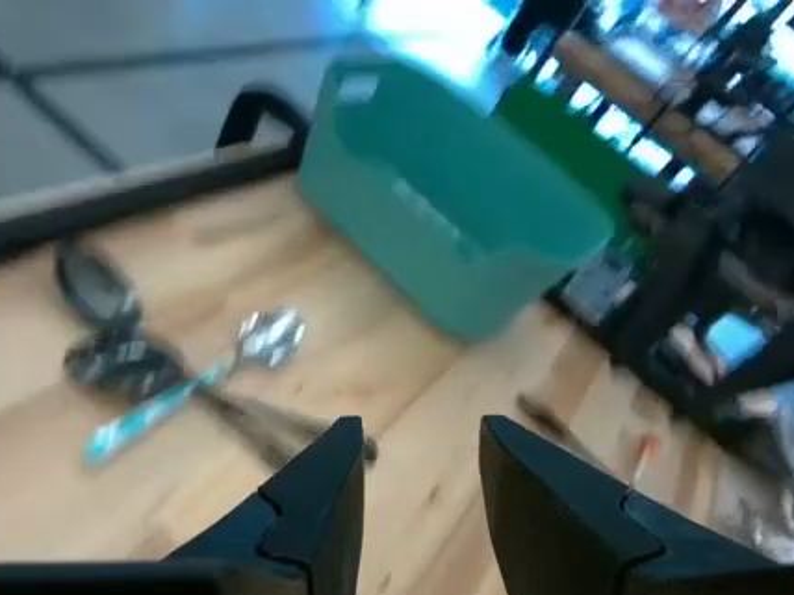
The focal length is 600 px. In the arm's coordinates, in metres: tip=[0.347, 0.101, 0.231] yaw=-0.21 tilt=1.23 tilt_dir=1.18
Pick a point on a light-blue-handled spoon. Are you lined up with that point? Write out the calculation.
Light-blue-handled spoon: pixel (269, 332)
Spot straight below the gripper: below the picture
Error right in the picture ≈ 0.014 m
Error up in the picture ≈ 0.245 m
Picture right, in the arm's axes = (cos(yaw), sin(yaw)) = (cos(-0.21), sin(-0.21)) = (0.978, -0.208)
Picture up, in the arm's axes = (-sin(yaw), cos(yaw)) = (0.208, 0.978)
Move = error right × picture right + error up × picture up = 0.014 × (0.978, -0.208) + 0.245 × (0.208, 0.978) = (0.065, 0.237) m
Goal = tip + move = (0.347, 0.101) + (0.065, 0.237) = (0.412, 0.338) m
Length of the move = √(0.065² + 0.237²) = 0.246 m
Lined up (within 0.02 m)? 0.246 ≥ 0.02, so no
